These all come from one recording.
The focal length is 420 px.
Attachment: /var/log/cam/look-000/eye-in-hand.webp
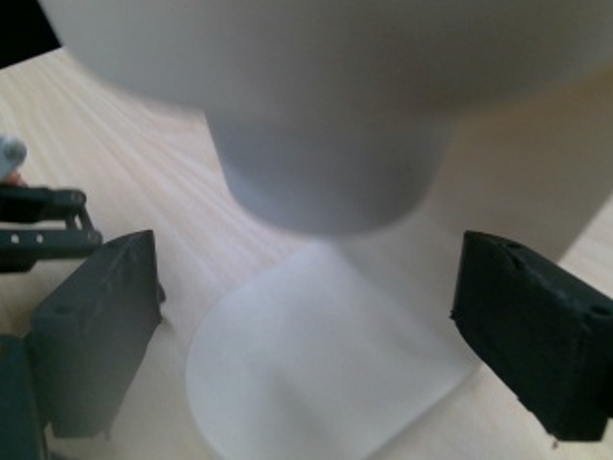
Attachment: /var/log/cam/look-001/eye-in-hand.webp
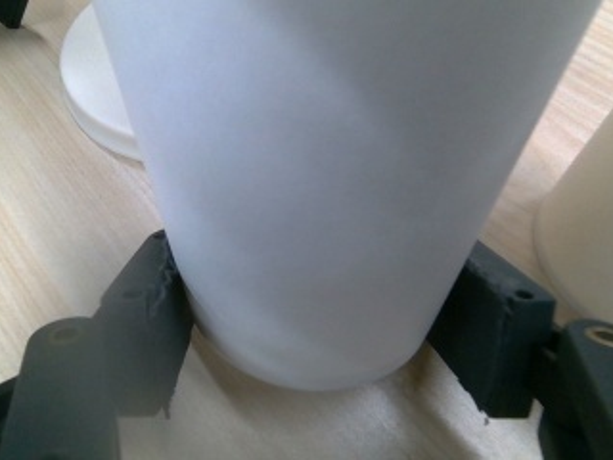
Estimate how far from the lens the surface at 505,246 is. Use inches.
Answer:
5.0
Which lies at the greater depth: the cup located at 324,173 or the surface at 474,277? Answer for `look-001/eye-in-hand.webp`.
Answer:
surface at 474,277
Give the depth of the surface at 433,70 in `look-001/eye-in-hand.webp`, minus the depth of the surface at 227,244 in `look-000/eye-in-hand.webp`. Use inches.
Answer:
-8.4
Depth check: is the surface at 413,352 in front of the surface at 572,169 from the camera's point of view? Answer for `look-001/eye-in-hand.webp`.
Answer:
Yep
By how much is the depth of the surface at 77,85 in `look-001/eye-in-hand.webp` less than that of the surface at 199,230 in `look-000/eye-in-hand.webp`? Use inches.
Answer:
4.8
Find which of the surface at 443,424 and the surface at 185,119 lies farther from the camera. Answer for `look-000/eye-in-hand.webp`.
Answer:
surface at 185,119
